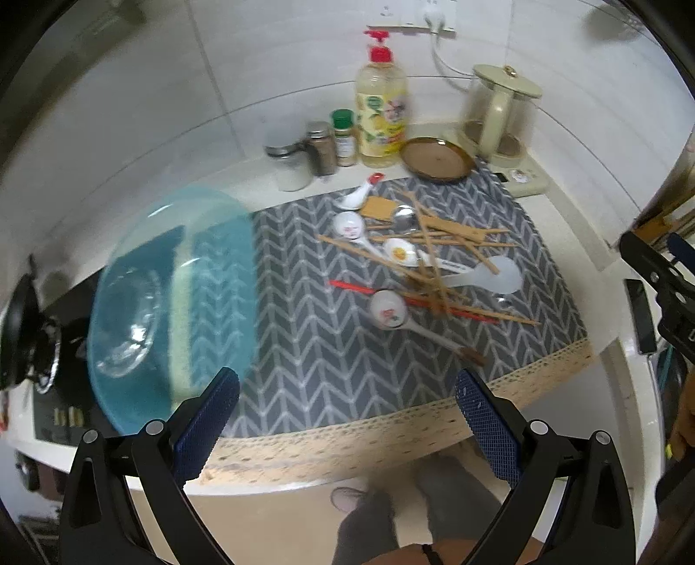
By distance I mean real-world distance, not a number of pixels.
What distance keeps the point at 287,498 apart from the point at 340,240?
3.460ft

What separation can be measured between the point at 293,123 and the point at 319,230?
18.5 cm

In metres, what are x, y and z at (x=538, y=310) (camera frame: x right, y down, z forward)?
(0.281, 0.023, 0.320)

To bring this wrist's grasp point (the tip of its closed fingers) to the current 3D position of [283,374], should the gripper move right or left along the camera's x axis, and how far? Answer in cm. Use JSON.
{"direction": "left", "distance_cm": 7.9}

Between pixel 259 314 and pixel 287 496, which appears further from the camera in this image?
pixel 287 496

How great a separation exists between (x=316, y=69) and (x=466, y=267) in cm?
41.8

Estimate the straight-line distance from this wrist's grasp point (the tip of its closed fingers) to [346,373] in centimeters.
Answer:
19.2

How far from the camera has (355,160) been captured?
1.564 ft

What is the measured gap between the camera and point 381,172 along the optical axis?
47.0 cm

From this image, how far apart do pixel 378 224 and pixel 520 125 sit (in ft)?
1.407

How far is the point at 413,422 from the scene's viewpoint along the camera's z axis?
27.7 centimetres

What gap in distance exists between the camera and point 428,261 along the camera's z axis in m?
0.369

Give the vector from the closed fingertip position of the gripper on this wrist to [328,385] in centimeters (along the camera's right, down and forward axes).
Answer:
(-2.2, 7.4, 17.7)

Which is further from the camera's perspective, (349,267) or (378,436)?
(349,267)

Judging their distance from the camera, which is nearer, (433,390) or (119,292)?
(433,390)

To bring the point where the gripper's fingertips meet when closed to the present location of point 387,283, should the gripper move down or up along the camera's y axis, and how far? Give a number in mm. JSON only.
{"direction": "up", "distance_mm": 50}

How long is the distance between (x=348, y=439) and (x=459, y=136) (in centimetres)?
56.9

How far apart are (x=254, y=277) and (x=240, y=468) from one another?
10.66 inches

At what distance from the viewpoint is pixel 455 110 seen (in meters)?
0.460

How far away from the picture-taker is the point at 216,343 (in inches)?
13.43

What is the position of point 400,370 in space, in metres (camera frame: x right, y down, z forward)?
(0.064, 0.091, 0.308)

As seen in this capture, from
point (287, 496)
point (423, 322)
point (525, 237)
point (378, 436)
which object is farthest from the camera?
point (287, 496)

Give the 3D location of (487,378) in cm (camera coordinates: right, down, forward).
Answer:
(17.5, 10.5, 29.0)

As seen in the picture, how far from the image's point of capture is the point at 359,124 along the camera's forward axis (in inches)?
15.80

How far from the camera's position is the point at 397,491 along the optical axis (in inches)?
32.34

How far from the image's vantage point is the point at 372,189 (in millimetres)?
443

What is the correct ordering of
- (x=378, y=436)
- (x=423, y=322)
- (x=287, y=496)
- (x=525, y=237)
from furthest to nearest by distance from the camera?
(x=287, y=496) > (x=525, y=237) > (x=423, y=322) > (x=378, y=436)
